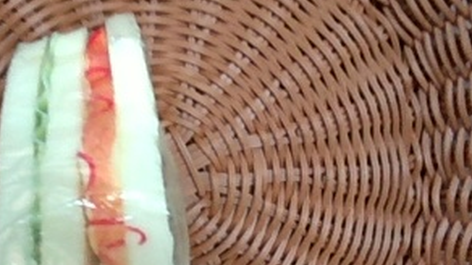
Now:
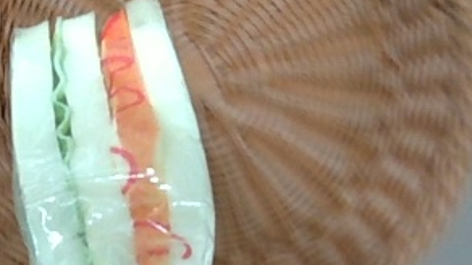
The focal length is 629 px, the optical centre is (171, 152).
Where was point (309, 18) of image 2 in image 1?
[323, 105]
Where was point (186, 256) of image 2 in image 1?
moved
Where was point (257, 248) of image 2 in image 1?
out of view
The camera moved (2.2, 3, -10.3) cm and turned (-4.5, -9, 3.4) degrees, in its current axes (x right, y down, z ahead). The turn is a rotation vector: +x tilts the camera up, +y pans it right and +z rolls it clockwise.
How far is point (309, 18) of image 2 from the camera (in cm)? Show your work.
Same point in image 1: (323, 105)
Lens distortion: small
Corrected for the turn = (323, 105) rotated by (4.5, 9, -3.4) degrees = (430, 38)
Parallax in x = 430 - 309 = 121 px
Pixels from centre = 430 - 171 = 259 px
Depth = (focal length * move right - pixels from centre * move ahead) / parallax = (629 * 2.2 - 259 * (-10.3)) / 121 = (1383.8 - (-2667.7)) / 121 = 4051.5 / 121 = 33.5 cm
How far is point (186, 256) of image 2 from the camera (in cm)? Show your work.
Same point in image 1: it moved, so can't triangulate
Depth by eye ~ 14.4 cm
